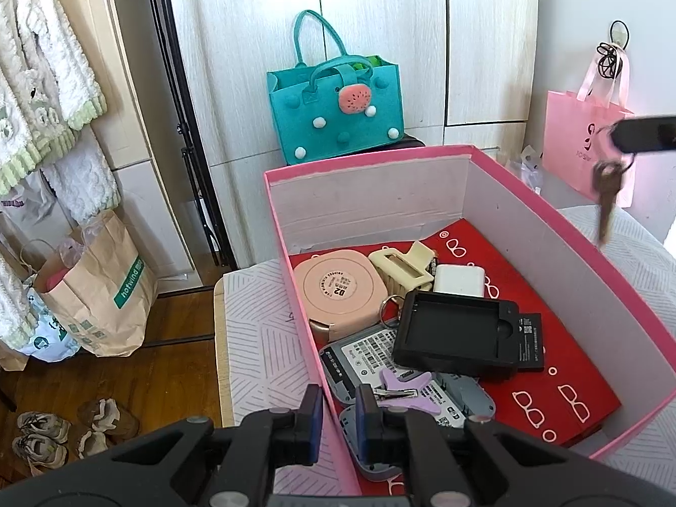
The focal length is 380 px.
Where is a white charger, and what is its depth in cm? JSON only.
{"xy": [453, 279], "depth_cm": 30.4}
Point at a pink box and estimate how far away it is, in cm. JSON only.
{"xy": [397, 195], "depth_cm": 35.0}
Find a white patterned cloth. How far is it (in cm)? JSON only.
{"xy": [658, 270], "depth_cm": 34.8}
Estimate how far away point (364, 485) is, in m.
0.20
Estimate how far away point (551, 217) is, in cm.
25.2
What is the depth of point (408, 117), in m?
1.00
